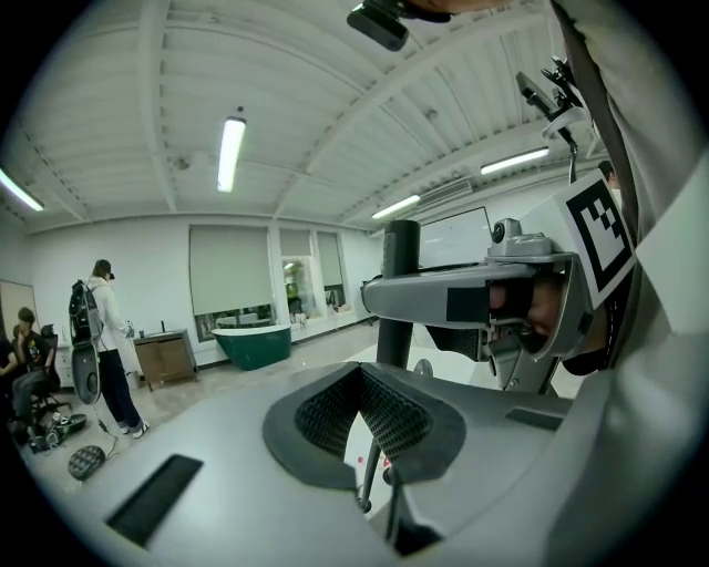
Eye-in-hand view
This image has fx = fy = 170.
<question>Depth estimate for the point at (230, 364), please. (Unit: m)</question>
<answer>2.30 m or so.</answer>
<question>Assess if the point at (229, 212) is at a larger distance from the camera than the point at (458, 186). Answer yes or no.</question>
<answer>no</answer>
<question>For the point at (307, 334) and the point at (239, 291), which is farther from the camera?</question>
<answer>The point at (307, 334) sits farther back.</answer>
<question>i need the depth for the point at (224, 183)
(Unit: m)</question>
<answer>It's about 1.56 m away.</answer>
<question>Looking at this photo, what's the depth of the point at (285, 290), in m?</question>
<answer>About 3.34 m from the camera.</answer>
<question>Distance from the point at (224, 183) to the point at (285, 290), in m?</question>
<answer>About 2.27 m, straight-line.</answer>
